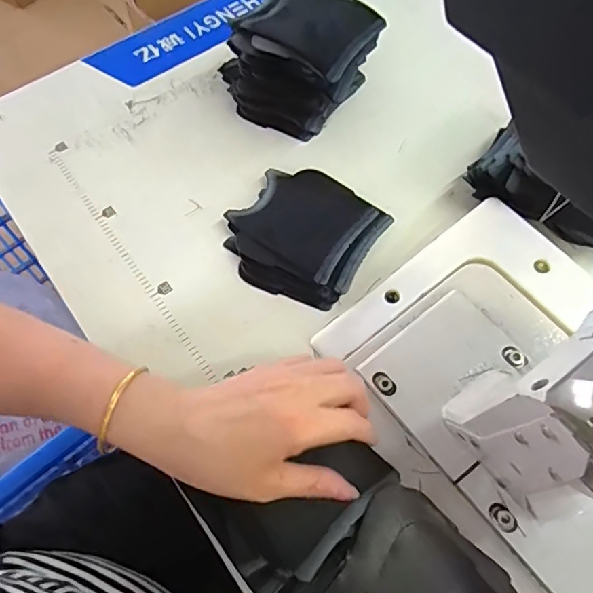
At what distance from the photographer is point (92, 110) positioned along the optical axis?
1.676 ft

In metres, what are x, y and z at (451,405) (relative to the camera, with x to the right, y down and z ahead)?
(0.109, 0.077, 0.361)

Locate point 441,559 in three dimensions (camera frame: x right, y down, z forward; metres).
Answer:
(0.087, 0.158, 0.307)

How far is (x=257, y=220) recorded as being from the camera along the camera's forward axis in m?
0.44

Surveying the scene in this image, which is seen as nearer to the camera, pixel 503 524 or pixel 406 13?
pixel 503 524

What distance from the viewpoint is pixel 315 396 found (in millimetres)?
307

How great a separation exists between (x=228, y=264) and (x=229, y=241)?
2.2 cm

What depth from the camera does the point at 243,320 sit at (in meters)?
0.41

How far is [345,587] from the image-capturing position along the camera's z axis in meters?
0.30

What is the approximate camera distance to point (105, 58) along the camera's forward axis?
548 millimetres

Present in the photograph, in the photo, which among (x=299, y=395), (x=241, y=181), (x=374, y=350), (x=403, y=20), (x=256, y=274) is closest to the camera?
(x=299, y=395)

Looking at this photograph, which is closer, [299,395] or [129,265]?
[299,395]

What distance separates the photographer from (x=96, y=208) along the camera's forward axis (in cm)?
45.9

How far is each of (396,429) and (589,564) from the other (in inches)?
5.43

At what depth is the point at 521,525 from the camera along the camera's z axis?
33.1cm

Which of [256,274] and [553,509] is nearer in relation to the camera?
[553,509]

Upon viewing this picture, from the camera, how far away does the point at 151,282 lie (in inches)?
16.81

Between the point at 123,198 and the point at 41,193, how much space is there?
0.08m

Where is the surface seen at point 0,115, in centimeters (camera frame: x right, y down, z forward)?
(-30.4, -18.6, 50.7)

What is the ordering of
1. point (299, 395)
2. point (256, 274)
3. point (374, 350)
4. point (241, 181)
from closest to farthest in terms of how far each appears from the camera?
point (299, 395)
point (374, 350)
point (256, 274)
point (241, 181)

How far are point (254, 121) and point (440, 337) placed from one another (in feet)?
0.94

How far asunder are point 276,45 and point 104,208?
0.693 feet

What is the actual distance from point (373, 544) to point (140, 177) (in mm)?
369
